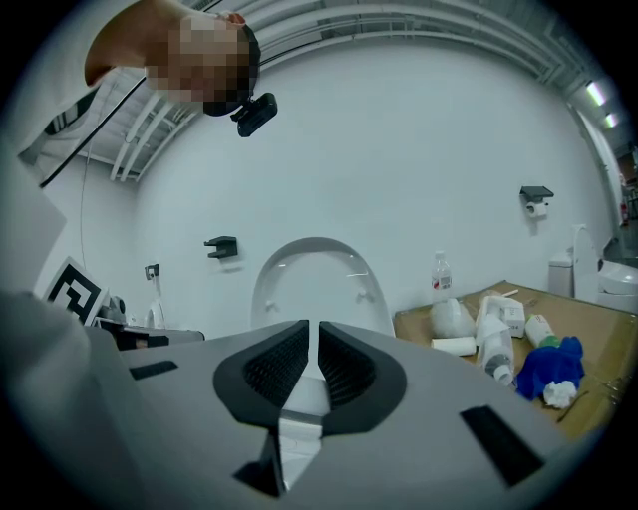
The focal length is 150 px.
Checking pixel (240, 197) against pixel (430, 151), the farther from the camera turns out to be pixel (240, 197).
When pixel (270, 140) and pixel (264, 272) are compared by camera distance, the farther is pixel (270, 140).
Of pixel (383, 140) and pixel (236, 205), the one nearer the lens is pixel (383, 140).
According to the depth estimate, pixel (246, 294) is 735 mm from the camera.
